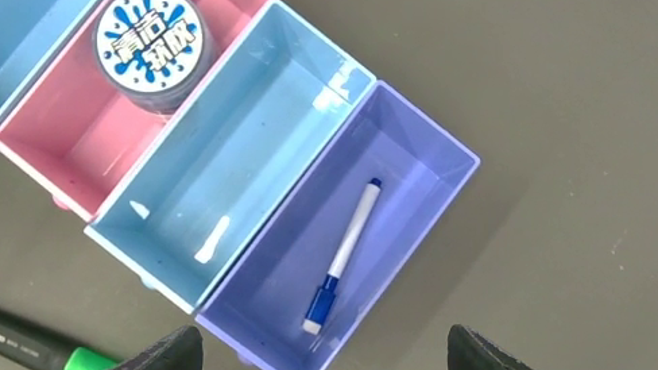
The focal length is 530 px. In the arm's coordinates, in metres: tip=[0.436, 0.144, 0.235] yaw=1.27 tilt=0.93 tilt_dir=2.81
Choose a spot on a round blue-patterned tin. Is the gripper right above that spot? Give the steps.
Round blue-patterned tin: at (153, 41)
Going straight down, the gripper lands at: (311, 312)
Error right in the image ≈ -0.091 m
Error up in the image ≈ 0.153 m
Image right, in the arm's axes = (cos(yaw), sin(yaw)) = (cos(1.27), sin(1.27)) = (0.296, 0.955)
Image up, in the arm's axes = (-sin(yaw), cos(yaw)) = (-0.955, 0.296)
Move = error right · image right + error up · image up = -0.091 · (0.296, 0.955) + 0.153 · (-0.955, 0.296) = (-0.173, -0.042) m
Goal = tip + move = (0.436, 0.144) + (-0.173, -0.042) = (0.263, 0.102) m
Distance to move = √((-0.173)² + (-0.042)²) = 0.178 m
Lined up (within 0.02 m)? 0.178 ≥ 0.02, so no
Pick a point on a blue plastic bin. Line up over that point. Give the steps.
Blue plastic bin: at (224, 166)
Going straight down, the gripper lands at: (311, 312)
Error right in the image ≈ -0.061 m
Error up in the image ≈ 0.099 m
Image right, in the arm's axes = (cos(yaw), sin(yaw)) = (cos(1.27), sin(1.27)) = (0.296, 0.955)
Image up, in the arm's axes = (-sin(yaw), cos(yaw)) = (-0.955, 0.296)
Move = error right · image right + error up · image up = -0.061 · (0.296, 0.955) + 0.099 · (-0.955, 0.296) = (-0.113, -0.029) m
Goal = tip + move = (0.436, 0.144) + (-0.113, -0.029) = (0.323, 0.115) m
Distance to move = √((-0.113)² + (-0.029)²) = 0.117 m
Already lined up (within 0.02 m)? 0.117 ≥ 0.02, so no
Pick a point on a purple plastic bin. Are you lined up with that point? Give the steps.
Purple plastic bin: at (389, 142)
Going straight down, the gripper lands at: (311, 312)
Error right in the image ≈ 0.052 m
Error up in the image ≈ 0.118 m
Image right, in the arm's axes = (cos(yaw), sin(yaw)) = (cos(1.27), sin(1.27)) = (0.296, 0.955)
Image up, in the arm's axes = (-sin(yaw), cos(yaw)) = (-0.955, 0.296)
Move = error right · image right + error up · image up = 0.052 · (0.296, 0.955) + 0.118 · (-0.955, 0.296) = (-0.097, 0.085) m
Goal = tip + move = (0.436, 0.144) + (-0.097, 0.085) = (0.339, 0.229) m
Distance to move = √((-0.097)² + 0.085²) = 0.129 m
Lined up (within 0.02 m)? 0.129 ≥ 0.02, so no
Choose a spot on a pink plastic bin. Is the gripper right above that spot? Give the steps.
Pink plastic bin: at (77, 135)
Going straight down, the gripper lands at: (311, 312)
Error right in the image ≈ -0.160 m
Error up in the image ≈ 0.118 m
Image right, in the arm's axes = (cos(yaw), sin(yaw)) = (cos(1.27), sin(1.27)) = (0.296, 0.955)
Image up, in the arm's axes = (-sin(yaw), cos(yaw)) = (-0.955, 0.296)
Move = error right · image right + error up · image up = -0.160 · (0.296, 0.955) + 0.118 · (-0.955, 0.296) = (-0.160, -0.118) m
Goal = tip + move = (0.436, 0.144) + (-0.160, -0.118) = (0.276, 0.026) m
Distance to move = √((-0.160)² + (-0.118)²) = 0.199 m
Lined up (within 0.02 m)? 0.199 ≥ 0.02, so no
